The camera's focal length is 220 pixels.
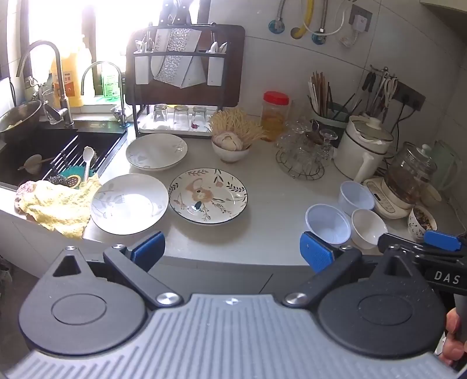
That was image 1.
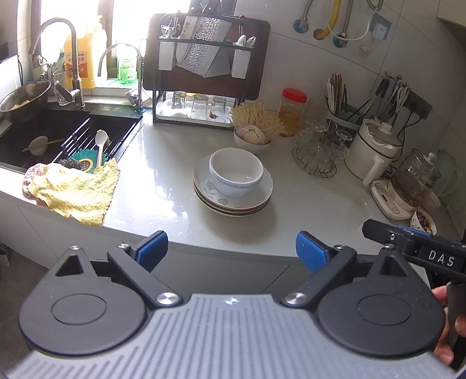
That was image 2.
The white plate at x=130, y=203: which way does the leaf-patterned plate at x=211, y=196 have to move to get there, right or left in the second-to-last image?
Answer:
Left.
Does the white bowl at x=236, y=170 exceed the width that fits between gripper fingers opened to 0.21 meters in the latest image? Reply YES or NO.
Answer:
NO.
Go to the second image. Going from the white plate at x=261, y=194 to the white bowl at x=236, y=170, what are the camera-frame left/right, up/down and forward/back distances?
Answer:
0.054 meters to the left, 0.054 meters up, 0.034 meters forward.
